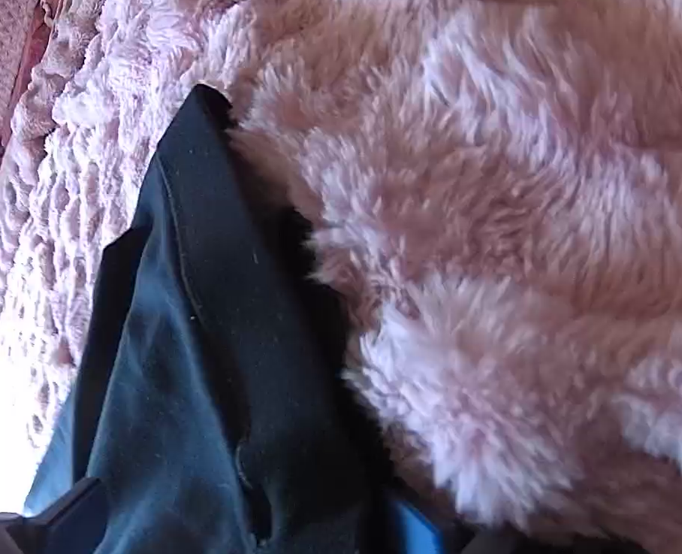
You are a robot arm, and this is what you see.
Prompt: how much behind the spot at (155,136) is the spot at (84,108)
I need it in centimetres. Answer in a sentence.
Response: I'd say 28.7 cm.

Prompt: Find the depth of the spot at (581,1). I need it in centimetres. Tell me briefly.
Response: Maybe 12.6 cm.

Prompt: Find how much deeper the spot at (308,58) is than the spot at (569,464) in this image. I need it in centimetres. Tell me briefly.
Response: Roughly 9.8 cm.

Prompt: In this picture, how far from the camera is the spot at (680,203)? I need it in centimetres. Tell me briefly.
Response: 10.1 cm, roughly.

